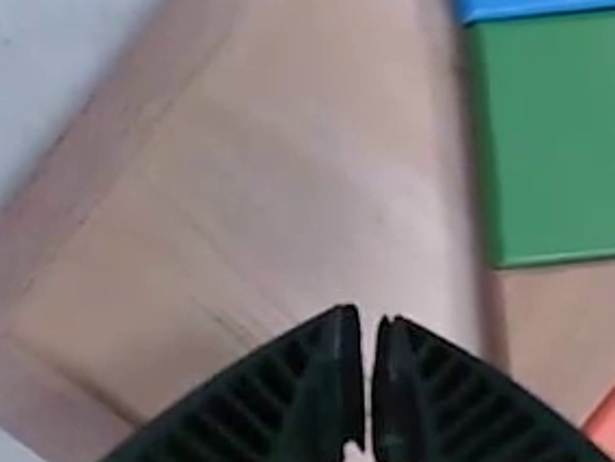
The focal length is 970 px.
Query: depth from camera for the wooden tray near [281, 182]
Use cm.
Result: 14.5
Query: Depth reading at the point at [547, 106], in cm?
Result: 13.6
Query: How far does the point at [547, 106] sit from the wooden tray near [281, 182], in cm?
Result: 4.1
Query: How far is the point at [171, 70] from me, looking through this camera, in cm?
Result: 14.4
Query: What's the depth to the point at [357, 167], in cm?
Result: 14.5
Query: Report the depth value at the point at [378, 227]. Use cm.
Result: 14.5
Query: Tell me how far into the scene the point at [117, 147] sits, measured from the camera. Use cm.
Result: 14.5
